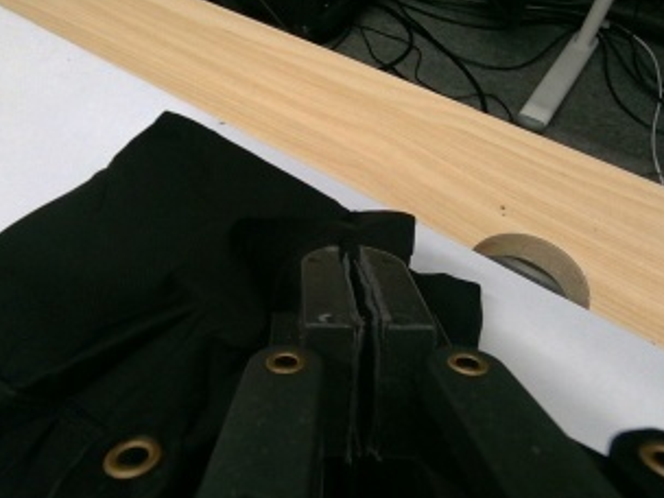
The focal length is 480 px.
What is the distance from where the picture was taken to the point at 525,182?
230 mm

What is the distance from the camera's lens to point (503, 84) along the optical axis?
125.4 centimetres

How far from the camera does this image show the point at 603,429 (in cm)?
14.7

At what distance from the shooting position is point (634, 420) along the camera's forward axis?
0.149 m

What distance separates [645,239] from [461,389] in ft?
0.626

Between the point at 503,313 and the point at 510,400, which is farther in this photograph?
the point at 503,313

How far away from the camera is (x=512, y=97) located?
123.0 cm

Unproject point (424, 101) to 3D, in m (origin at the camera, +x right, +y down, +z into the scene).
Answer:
(0.050, -0.080, 0.260)

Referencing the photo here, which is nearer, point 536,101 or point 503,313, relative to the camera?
point 503,313

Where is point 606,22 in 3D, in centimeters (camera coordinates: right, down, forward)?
(75.6, -62.6, 136.0)

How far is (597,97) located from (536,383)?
1.296 meters

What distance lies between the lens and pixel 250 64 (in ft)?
0.911

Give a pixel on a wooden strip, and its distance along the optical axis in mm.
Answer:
[451, 153], 239 mm

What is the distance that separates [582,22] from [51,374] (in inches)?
62.38

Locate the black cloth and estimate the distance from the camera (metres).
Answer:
(110, 276), 0.159 metres

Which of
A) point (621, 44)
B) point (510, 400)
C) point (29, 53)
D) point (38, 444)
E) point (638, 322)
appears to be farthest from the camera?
point (621, 44)

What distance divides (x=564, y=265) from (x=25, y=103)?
267 mm

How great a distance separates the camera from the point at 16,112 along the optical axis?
8.82 inches

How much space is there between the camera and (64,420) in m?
0.130
